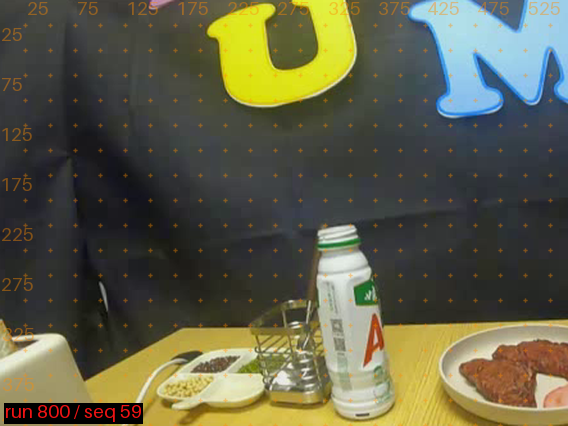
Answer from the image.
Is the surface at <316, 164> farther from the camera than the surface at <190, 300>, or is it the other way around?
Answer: Looking at the surface at <316, 164> and the surface at <190, 300>, the one further back is the surface at <190, 300>.
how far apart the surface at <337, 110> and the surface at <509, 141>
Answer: Between the surface at <337, 110> and the surface at <509, 141>, the distance is 0.303 m.
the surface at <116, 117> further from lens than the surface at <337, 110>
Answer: yes
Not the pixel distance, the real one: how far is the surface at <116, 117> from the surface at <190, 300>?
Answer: Taking depth into account, the surface at <116, 117> and the surface at <190, 300> are 0.541 m apart.
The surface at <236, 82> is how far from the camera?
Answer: Along the camera's viewing axis, the surface at <236, 82> is 0.844 m out.
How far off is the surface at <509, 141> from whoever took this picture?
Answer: The surface at <509, 141> is at a depth of 0.624 m.
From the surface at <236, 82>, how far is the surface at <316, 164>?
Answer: The straight-line distance between the surface at <236, 82> and the surface at <316, 164> is 0.279 m.
